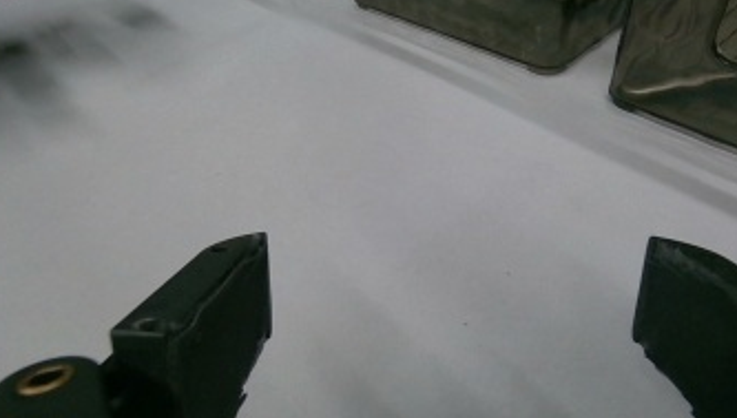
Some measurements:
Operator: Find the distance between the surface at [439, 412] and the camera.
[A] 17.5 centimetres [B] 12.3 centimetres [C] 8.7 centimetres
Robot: B
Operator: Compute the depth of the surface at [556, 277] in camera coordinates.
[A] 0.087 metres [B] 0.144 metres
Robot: B
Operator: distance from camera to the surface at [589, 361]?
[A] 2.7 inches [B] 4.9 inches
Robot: B
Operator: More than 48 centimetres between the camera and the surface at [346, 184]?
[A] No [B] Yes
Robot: A
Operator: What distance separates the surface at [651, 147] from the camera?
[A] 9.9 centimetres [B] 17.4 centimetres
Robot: B
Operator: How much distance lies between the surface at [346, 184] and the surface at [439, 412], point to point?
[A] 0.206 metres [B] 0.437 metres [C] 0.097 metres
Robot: C
